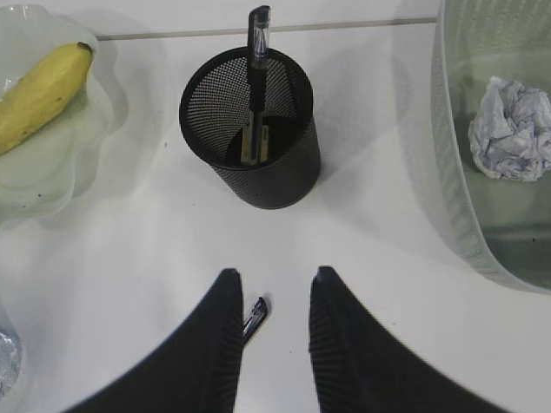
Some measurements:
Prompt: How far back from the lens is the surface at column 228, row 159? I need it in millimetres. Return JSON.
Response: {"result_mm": 353}

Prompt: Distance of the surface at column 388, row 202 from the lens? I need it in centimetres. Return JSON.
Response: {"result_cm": 32.8}

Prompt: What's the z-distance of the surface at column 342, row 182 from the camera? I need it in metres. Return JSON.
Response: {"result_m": 0.338}

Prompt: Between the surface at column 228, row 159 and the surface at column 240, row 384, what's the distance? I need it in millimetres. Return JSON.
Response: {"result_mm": 173}

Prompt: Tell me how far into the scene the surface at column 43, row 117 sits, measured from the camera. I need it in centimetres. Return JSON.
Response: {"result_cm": 37.2}

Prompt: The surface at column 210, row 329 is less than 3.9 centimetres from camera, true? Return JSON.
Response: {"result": false}

